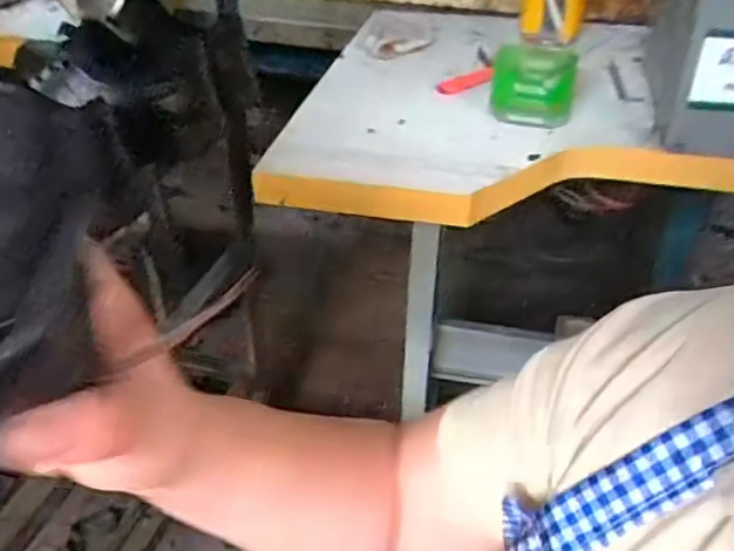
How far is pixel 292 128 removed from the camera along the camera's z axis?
0.822 metres

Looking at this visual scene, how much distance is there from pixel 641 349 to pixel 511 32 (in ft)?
2.794

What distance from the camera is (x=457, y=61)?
987mm

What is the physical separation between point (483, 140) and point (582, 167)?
0.108 m

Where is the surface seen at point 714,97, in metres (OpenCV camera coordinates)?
(0.337, -0.172, 0.679)

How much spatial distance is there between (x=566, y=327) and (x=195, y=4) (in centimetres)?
92.0

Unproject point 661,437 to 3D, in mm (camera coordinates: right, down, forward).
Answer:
(116, 64, 275)

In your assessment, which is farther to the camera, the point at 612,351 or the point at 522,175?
the point at 522,175

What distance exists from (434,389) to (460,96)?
67.0cm

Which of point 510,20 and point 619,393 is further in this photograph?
point 510,20

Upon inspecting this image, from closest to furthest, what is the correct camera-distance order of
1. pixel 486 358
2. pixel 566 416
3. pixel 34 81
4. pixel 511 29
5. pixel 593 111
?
pixel 566 416 → pixel 34 81 → pixel 593 111 → pixel 511 29 → pixel 486 358

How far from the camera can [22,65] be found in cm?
67.8

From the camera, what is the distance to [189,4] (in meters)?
1.341

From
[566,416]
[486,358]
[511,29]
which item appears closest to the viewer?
[566,416]

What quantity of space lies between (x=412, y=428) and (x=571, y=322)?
80.6cm

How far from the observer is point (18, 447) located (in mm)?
186

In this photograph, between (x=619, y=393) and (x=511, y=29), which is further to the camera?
(x=511, y=29)

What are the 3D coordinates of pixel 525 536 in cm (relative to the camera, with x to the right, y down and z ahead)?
(7.2, 11.9, 31.9)

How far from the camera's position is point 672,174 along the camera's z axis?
0.749 m

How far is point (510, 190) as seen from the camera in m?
0.722

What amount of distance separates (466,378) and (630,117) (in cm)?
69.1

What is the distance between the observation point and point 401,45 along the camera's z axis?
0.947 meters

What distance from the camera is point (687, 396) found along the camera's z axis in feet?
0.889
